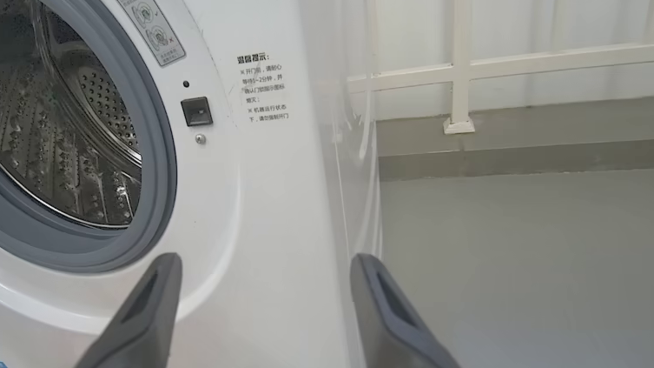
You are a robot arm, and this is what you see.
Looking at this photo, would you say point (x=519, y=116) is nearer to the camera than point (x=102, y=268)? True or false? false
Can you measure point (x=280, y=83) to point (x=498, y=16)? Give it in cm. 86.6 cm
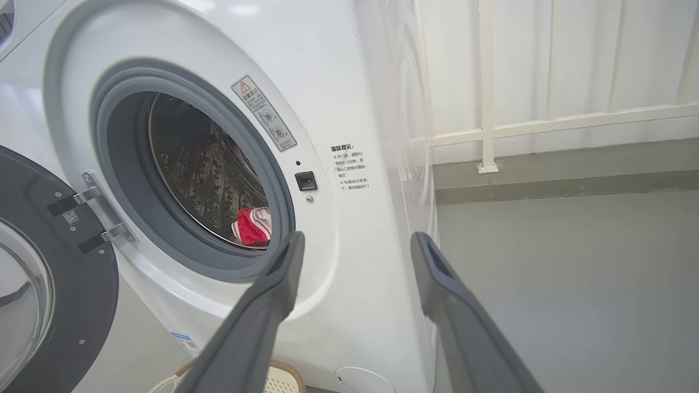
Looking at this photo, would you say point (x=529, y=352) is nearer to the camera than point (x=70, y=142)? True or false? false
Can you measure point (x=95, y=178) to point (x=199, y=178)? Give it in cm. 22.8 cm
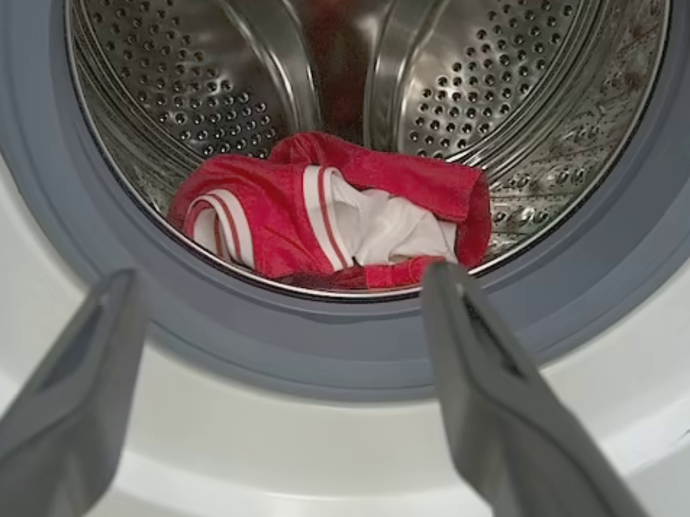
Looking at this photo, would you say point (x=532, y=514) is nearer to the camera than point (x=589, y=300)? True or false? true
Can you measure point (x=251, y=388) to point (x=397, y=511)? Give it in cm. 10.7 cm
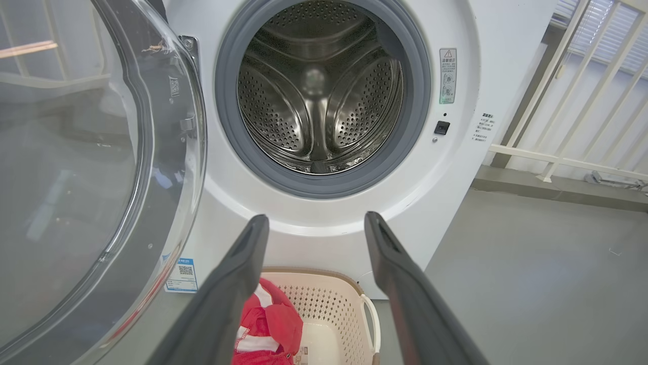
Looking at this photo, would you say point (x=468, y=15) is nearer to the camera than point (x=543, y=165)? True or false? true
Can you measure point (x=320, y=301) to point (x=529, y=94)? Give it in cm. 146.6 cm
